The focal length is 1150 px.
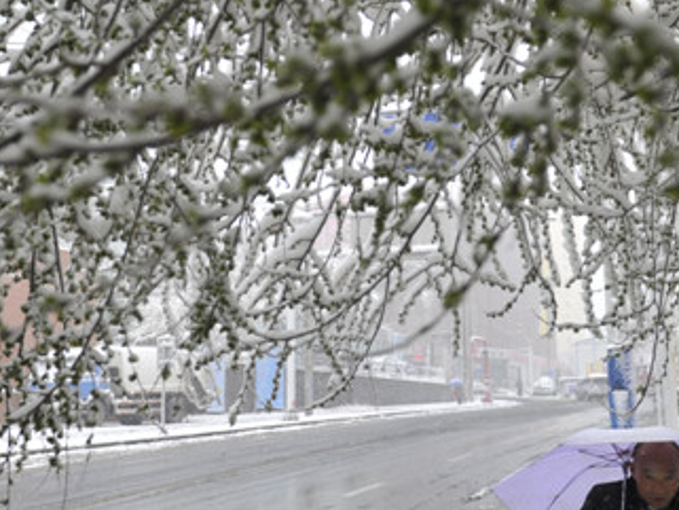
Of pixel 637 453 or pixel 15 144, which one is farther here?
pixel 637 453

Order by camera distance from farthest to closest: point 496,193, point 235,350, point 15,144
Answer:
point 496,193, point 235,350, point 15,144

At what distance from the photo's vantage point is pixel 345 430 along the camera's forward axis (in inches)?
1481

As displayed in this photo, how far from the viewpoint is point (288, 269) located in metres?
4.59

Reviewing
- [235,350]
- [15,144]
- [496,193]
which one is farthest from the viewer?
[496,193]

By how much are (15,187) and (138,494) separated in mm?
15020

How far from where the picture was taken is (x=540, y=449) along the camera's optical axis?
26.6 metres

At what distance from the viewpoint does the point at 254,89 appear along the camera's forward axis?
3.56 metres

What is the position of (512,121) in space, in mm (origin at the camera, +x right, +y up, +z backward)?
(276, 212, -1818)

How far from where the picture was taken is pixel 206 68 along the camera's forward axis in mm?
4413

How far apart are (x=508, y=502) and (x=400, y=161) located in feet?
9.24

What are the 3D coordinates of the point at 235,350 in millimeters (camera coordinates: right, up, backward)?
(-362, -331, -4076)

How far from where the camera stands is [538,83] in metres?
3.96

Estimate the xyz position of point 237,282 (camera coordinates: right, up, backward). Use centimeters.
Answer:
(-45, -12, -512)

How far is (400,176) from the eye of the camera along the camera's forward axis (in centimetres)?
323

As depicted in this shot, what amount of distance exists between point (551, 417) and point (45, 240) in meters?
44.2

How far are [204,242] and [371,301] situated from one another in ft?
5.52

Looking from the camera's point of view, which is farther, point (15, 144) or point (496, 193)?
point (496, 193)

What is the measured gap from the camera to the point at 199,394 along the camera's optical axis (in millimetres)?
4782

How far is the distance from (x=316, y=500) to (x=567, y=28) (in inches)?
610

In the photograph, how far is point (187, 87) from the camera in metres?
3.46

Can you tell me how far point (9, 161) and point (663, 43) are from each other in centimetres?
93
